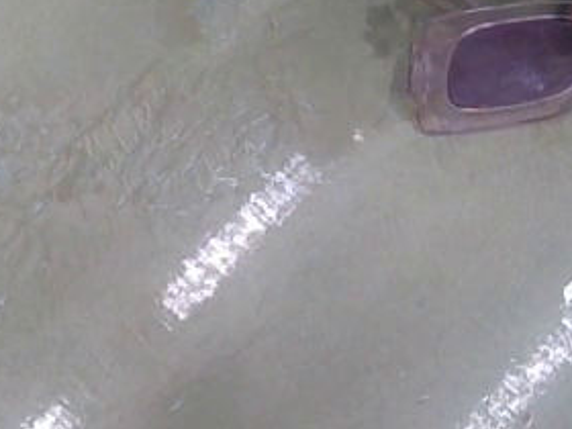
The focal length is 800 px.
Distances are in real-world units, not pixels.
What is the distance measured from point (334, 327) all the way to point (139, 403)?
7.4cm

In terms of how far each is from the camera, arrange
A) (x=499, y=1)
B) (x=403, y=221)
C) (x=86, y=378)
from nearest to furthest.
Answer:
(x=86, y=378) → (x=403, y=221) → (x=499, y=1)

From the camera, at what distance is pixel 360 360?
0.284 metres

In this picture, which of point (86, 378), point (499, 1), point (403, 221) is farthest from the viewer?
point (499, 1)

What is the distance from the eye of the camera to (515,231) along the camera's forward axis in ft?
0.986

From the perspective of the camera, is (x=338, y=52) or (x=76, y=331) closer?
(x=76, y=331)

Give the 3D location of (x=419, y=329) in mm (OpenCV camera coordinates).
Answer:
(48, 42, 289)

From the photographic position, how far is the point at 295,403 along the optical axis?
27.9cm

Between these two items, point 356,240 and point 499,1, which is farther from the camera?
point 499,1

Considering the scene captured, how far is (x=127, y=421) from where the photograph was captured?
272 mm

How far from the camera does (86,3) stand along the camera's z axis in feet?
1.005

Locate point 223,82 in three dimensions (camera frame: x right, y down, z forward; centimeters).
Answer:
(-2.3, -4.8, 30.4)

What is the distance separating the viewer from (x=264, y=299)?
287 mm

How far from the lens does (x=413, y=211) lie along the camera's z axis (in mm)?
299

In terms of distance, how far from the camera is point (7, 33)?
11.85 inches

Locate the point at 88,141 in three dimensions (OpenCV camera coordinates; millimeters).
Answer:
(-72, -26, 294)

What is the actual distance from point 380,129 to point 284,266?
6.3 cm

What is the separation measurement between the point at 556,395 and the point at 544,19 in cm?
13.3

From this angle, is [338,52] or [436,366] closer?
[436,366]

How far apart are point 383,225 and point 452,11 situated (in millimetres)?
88

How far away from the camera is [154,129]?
0.297 metres

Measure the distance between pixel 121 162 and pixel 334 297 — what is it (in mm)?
92
